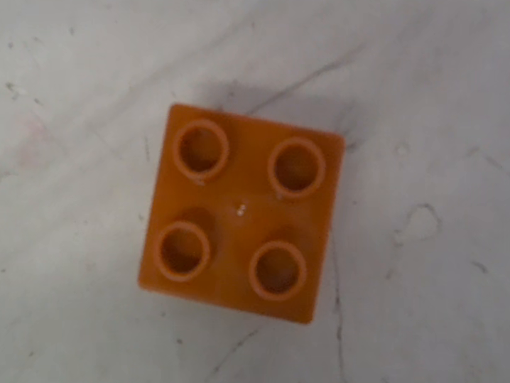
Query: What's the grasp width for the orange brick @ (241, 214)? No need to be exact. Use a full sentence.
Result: To grasp the orange brick @ (241, 214), the gripper must open about 3 centimetres.
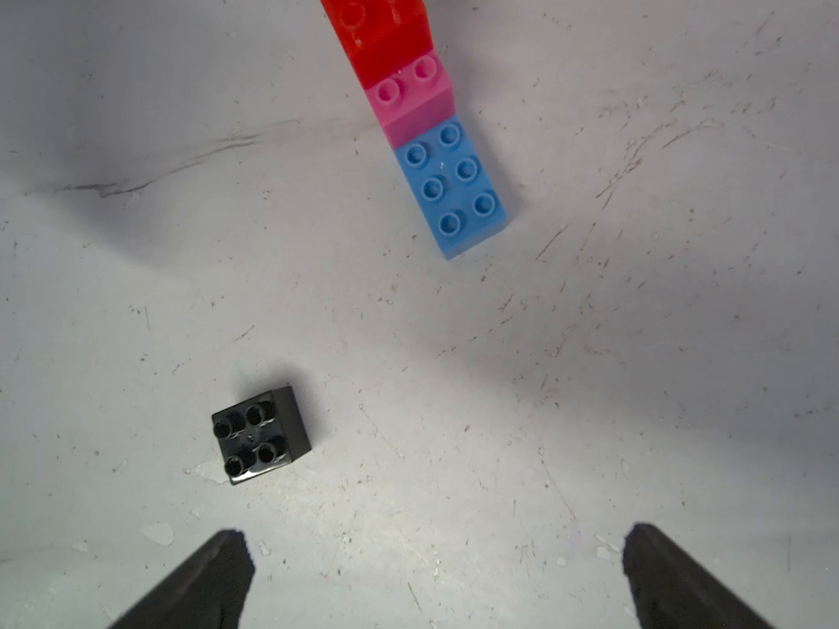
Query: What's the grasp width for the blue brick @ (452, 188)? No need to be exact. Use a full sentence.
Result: To grasp the blue brick @ (452, 188), the gripper must open about 3 centimetres.
